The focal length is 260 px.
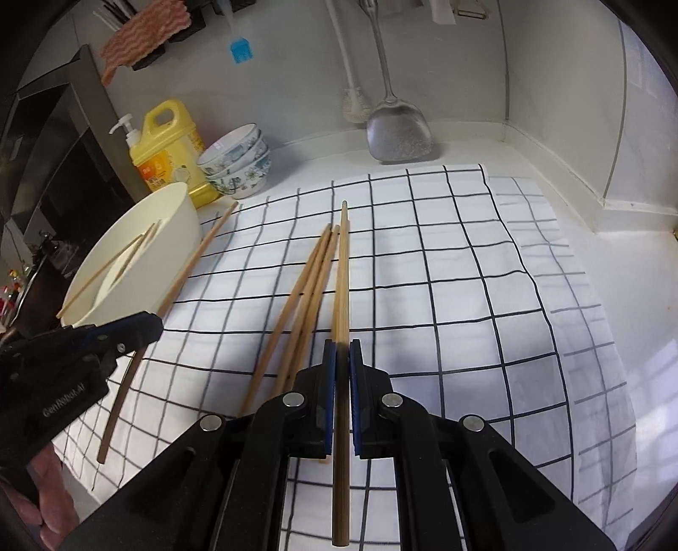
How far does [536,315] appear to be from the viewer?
162 mm

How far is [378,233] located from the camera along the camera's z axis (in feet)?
0.866

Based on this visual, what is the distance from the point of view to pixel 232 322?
0.765 ft

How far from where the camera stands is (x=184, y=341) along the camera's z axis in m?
0.231

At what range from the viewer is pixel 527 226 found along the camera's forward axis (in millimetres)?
225

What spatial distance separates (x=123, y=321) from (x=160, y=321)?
2.8 centimetres

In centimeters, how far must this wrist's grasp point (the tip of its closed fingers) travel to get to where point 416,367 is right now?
6.9

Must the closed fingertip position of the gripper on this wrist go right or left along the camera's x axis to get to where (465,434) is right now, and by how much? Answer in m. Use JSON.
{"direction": "right", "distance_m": 0.034}

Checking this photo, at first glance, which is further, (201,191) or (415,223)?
(201,191)

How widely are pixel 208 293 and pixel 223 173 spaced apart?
19.4 centimetres

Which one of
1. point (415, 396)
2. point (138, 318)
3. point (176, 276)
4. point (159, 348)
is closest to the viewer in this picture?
point (138, 318)

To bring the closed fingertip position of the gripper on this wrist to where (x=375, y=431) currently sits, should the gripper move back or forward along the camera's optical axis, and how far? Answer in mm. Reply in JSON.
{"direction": "back", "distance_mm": 61}

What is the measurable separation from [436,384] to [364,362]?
0.054m

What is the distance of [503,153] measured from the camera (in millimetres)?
333

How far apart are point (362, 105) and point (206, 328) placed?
1.288 ft

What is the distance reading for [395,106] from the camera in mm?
299

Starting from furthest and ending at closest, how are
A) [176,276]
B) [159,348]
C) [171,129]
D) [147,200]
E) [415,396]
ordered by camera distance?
[147,200] → [171,129] → [176,276] → [159,348] → [415,396]

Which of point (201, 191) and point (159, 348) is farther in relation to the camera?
point (201, 191)

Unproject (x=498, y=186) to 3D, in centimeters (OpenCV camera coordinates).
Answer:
(18.9, -12.3, 25.3)

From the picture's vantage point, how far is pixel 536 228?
21.9cm

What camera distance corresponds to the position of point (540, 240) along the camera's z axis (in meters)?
0.208

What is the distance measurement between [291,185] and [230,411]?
1.089 ft

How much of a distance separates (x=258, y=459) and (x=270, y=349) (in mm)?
157

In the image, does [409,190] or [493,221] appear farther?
[409,190]

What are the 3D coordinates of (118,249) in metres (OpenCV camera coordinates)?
(-0.436, -0.078, 0.369)

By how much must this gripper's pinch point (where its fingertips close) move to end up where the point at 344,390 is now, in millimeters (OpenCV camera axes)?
(1, 7, -21)

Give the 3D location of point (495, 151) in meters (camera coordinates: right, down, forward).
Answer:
(0.263, -0.234, 0.340)
